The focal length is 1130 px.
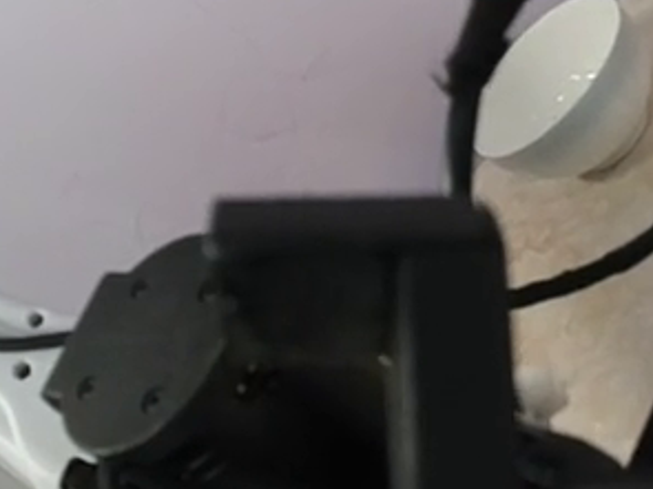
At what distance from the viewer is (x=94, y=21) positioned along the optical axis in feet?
2.506

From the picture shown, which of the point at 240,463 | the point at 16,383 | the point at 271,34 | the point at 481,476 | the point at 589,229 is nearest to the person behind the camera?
the point at 481,476

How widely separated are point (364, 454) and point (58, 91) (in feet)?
1.910

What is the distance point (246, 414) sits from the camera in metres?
0.233

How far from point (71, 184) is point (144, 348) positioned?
58.3cm

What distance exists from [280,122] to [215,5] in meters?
0.099

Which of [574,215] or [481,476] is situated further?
[574,215]

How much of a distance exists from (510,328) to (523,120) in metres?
0.621

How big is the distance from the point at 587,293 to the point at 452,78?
469 mm

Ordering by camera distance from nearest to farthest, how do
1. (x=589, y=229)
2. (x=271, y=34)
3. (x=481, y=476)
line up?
1. (x=481, y=476)
2. (x=589, y=229)
3. (x=271, y=34)

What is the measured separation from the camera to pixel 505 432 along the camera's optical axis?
79mm

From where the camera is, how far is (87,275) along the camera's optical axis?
0.837m

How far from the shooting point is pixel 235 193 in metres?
0.834

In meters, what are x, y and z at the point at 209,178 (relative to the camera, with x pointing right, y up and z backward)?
(-0.086, 0.049, -0.826)

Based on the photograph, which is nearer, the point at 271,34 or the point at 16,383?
the point at 16,383

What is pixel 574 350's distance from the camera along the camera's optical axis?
1.945 ft

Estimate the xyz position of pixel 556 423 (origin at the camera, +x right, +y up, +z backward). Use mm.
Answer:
(118, -92, -570)

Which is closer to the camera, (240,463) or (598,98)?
(240,463)

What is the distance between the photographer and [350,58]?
0.810 m

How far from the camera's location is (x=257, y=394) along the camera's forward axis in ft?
0.770

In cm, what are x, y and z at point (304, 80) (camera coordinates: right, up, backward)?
(-1.6, 11.8, -81.0)

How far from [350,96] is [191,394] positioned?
615 millimetres

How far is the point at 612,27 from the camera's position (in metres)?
0.647
